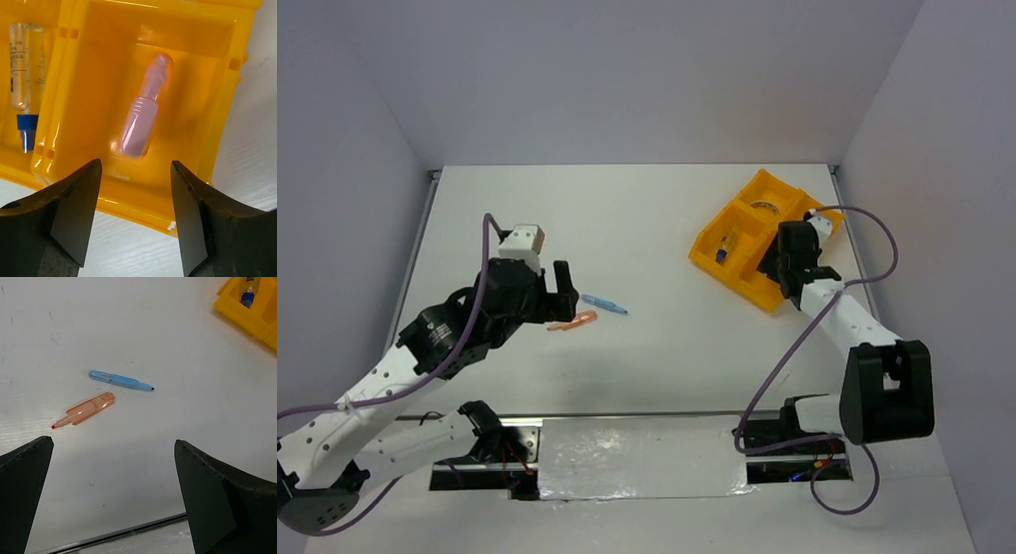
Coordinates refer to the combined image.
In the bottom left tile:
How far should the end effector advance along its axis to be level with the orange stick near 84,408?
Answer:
Approx. 16.4cm
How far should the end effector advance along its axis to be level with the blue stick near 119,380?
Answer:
Approx. 20.8cm
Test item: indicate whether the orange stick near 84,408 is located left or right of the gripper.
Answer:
Left
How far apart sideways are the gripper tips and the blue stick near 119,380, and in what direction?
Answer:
0.2cm to the right
